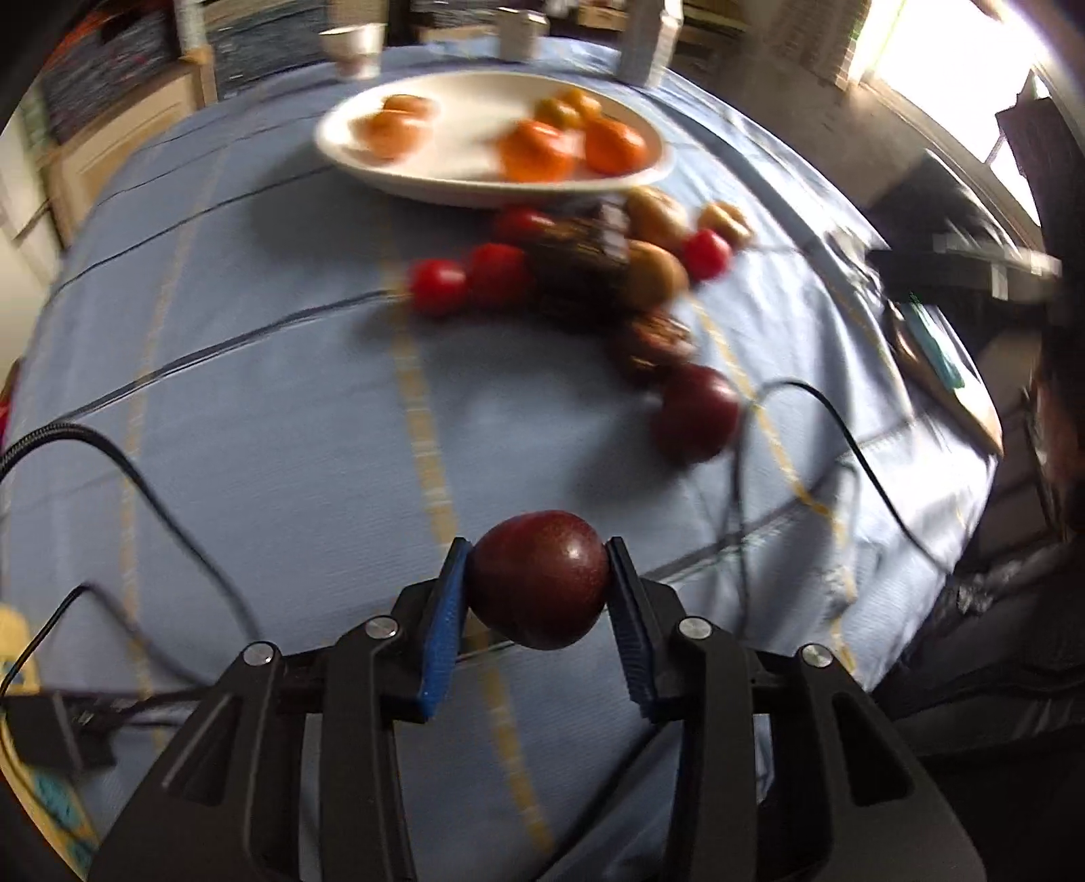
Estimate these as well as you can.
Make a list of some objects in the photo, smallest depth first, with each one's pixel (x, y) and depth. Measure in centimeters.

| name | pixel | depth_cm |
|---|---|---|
| brown potato | [655, 277] | 15.6 |
| red tomato | [438, 288] | 17.0 |
| red tomato | [499, 277] | 17.4 |
| orange fruit | [534, 151] | 19.3 |
| red tomato | [514, 224] | 19.4 |
| brown potato | [656, 218] | 19.5 |
| brown potato | [390, 135] | 20.2 |
| red tomato | [706, 255] | 20.5 |
| brown potato | [725, 219] | 21.5 |
| orange fruit | [612, 147] | 22.3 |
| brown potato | [426, 108] | 23.2 |
| white oval plate | [459, 166] | 23.3 |
| orange fruit | [555, 112] | 23.7 |
| orange fruit | [587, 106] | 25.9 |

